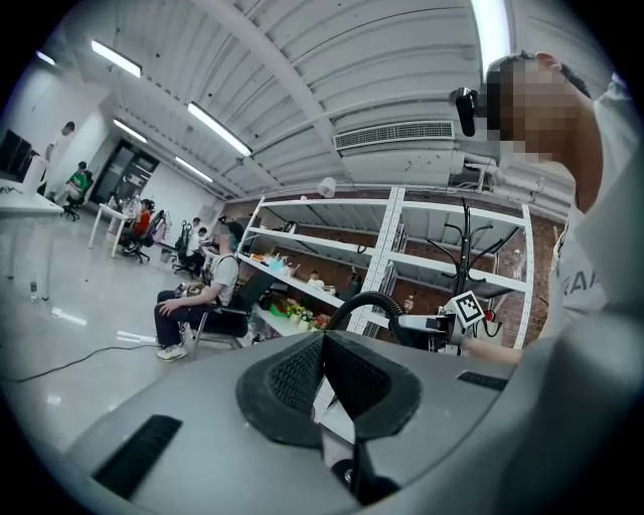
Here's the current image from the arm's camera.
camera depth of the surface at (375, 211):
1.35 meters
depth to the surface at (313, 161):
2.41 meters
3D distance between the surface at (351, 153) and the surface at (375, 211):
0.95 meters
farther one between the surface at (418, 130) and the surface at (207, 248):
the surface at (207, 248)
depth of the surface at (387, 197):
1.92 meters
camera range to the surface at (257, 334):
1.49 meters
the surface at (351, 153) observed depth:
1.68 meters
